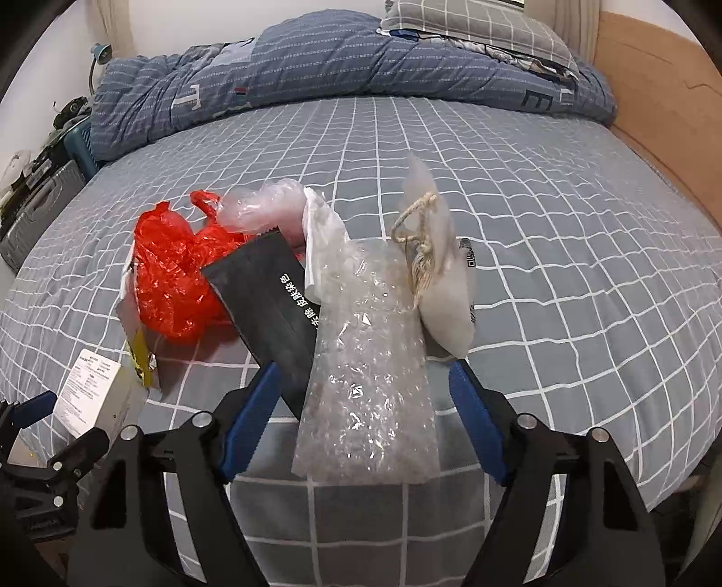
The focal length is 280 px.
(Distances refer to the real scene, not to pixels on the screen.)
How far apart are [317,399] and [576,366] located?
183 millimetres

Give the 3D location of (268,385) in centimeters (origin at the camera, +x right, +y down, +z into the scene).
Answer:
(-3.7, 3.4, 9.5)

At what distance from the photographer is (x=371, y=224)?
9.94 inches

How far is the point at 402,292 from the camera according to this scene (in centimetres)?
14.7

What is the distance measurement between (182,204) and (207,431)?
1.231 ft

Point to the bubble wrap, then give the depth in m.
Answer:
(370, 370), 0.119 m

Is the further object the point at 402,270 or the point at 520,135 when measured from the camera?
the point at 520,135

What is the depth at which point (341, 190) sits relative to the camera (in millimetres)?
296

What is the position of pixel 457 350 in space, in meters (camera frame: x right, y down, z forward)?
(0.053, 0.033, 0.156)

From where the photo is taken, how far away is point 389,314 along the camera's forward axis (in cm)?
13.7

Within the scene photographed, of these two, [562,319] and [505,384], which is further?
[562,319]

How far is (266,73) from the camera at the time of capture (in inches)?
21.72

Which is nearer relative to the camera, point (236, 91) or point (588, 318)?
point (588, 318)

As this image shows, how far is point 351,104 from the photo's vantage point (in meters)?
0.602

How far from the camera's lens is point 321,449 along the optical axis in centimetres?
10.3

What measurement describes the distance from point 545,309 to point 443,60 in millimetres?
743

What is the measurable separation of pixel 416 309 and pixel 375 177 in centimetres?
22.6

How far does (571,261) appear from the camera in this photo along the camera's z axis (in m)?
0.222
